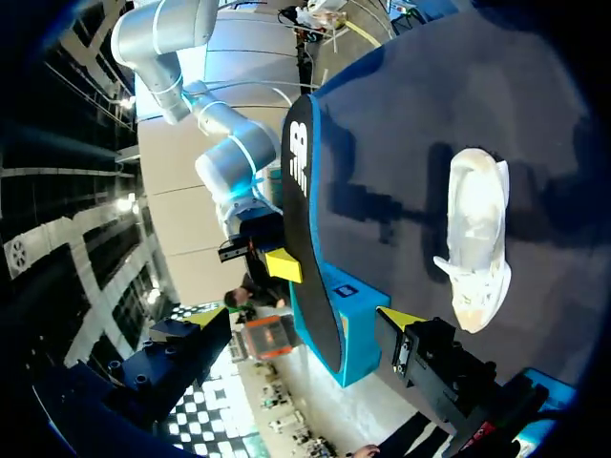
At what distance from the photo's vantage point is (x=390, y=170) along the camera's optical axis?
408mm

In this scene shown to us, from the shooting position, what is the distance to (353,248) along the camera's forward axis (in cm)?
58.8

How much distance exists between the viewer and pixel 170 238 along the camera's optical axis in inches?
76.40

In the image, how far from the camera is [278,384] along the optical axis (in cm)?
612.2

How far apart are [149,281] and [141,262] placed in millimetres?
840

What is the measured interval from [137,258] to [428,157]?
7.955 m

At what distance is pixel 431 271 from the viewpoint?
351 millimetres

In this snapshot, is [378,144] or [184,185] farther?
[184,185]

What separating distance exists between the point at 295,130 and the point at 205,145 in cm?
204.9

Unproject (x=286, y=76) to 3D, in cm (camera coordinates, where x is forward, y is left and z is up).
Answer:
(185.2, 19.9, 186.0)

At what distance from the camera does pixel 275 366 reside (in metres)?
6.569

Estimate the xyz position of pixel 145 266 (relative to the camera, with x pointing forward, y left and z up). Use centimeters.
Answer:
(575.2, 588.2, -121.9)

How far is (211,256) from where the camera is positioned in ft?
7.335

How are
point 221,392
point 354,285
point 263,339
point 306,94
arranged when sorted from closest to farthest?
point 306,94
point 354,285
point 263,339
point 221,392

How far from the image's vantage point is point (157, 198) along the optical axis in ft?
5.576

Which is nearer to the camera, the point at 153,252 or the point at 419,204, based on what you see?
the point at 419,204

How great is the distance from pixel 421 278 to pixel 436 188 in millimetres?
192

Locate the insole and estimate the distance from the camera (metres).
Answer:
[307,249], 0.149 metres
